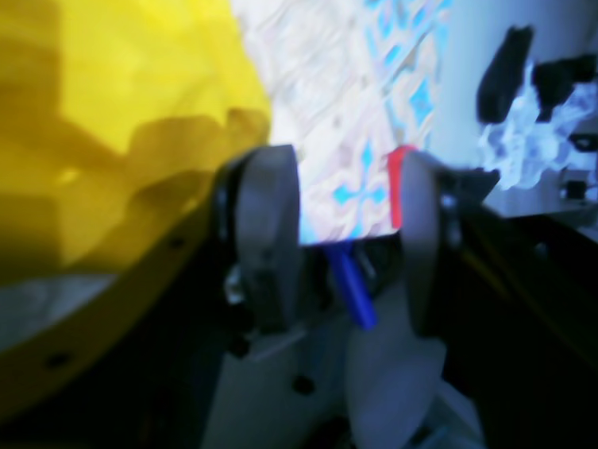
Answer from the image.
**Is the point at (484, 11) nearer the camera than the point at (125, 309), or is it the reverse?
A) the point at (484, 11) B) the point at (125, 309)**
B)

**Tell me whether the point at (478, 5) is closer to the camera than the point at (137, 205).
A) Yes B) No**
B)

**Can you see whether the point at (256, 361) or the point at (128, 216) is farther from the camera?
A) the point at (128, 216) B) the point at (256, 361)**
B)

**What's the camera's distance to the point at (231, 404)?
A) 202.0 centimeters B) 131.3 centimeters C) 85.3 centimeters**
B)

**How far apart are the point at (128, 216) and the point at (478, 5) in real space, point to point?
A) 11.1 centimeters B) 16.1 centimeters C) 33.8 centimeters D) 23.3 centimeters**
C)

